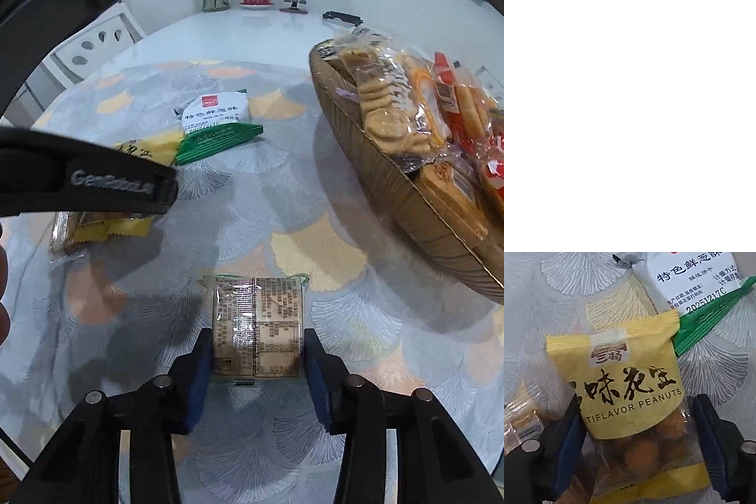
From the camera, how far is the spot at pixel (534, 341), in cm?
Roughly 12.7cm
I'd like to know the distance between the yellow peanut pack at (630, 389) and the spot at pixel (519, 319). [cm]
Roughly 7.7cm
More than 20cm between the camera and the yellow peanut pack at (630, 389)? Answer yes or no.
No
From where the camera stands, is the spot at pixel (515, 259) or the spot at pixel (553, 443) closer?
The spot at pixel (553, 443)
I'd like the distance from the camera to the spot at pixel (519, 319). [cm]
Roughly 12.8cm
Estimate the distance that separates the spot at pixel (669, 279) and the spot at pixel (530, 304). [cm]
Roughly 7.9cm
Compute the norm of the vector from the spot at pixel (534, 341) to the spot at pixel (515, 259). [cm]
Roughly 5.7cm
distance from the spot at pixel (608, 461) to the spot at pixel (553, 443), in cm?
Roughly 3.3cm
